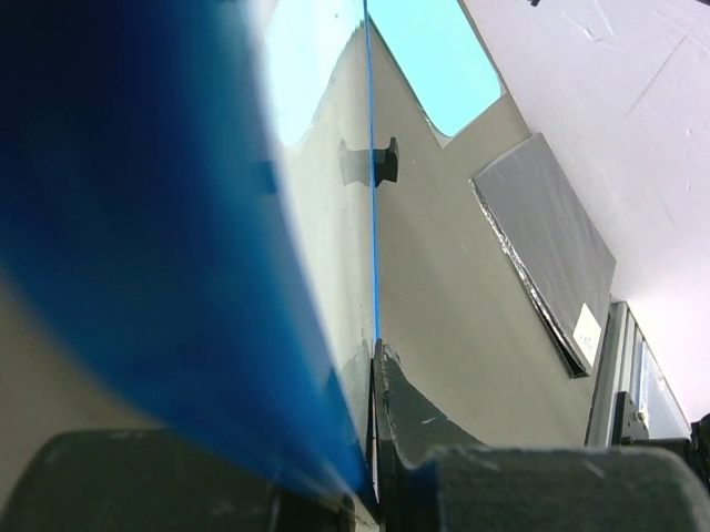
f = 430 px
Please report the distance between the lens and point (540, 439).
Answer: ~0.365 m.
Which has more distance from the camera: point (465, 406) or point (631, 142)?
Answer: Point (631, 142).
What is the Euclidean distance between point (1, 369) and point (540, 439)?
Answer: ~0.369 m.
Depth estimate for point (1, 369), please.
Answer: ~0.135 m.
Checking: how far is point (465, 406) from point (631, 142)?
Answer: ~0.408 m.
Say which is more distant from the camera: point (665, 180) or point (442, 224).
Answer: Point (665, 180).
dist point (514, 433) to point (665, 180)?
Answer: ~0.385 m.
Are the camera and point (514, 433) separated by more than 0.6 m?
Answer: No.
